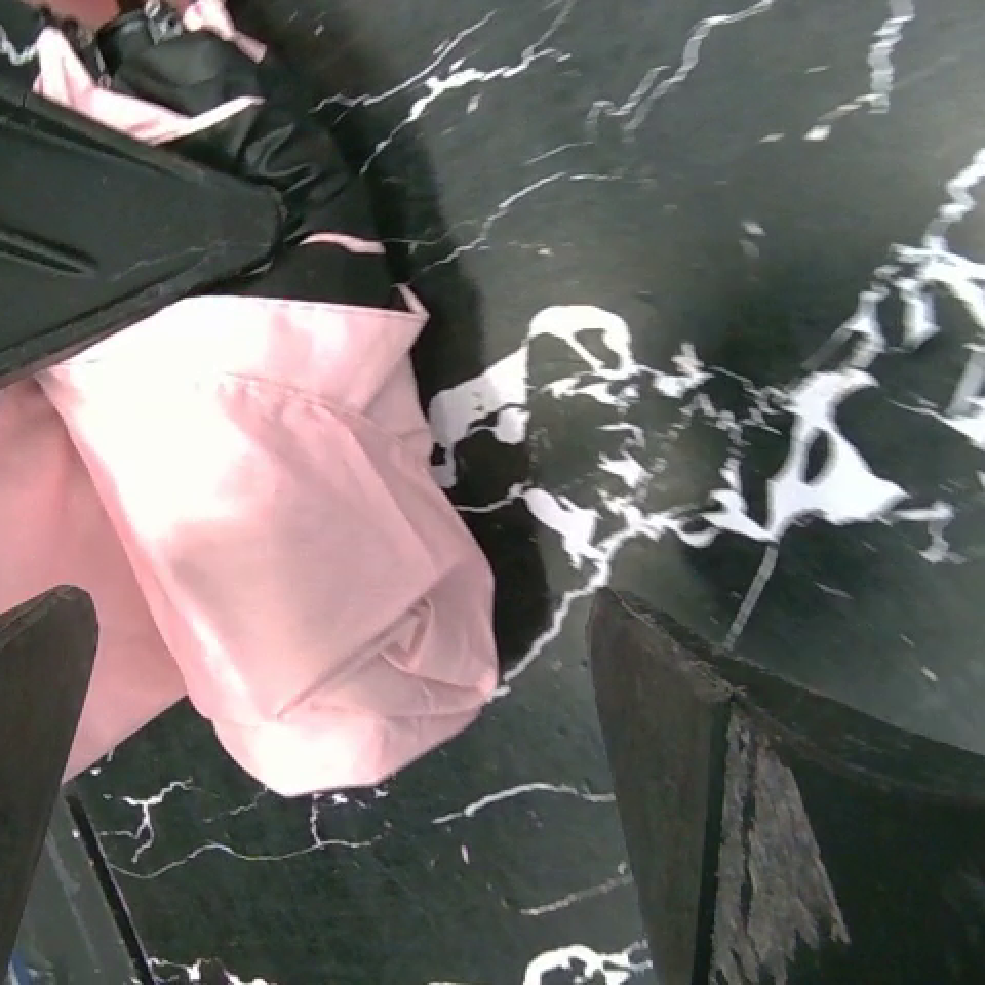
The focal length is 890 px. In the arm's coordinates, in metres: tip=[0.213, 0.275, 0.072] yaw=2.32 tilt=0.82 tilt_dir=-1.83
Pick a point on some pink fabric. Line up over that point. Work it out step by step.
Pink fabric: pixel (198, 481)
Where the gripper would land: (364, 592)
Offset right in the picture ≈ -0.025 m
Offset up in the picture ≈ 0.020 m
Picture right, in the arm's axes = (cos(yaw), sin(yaw)) = (cos(2.32), sin(2.32)) = (-0.681, 0.732)
Picture up, in the arm's axes = (-sin(yaw), cos(yaw)) = (-0.732, -0.681)
Move = offset right × picture right + offset up × picture up = -0.025 × (-0.681, 0.732) + 0.020 × (-0.732, -0.681) = (0.002, -0.032) m
Target = tip + move = (0.213, 0.275) + (0.002, -0.032) = (0.215, 0.243) m
Distance to move = √(0.002² + (-0.032)²) = 0.032 m
Already lined up (within 0.02 m)? 0.032 ≥ 0.02, so no
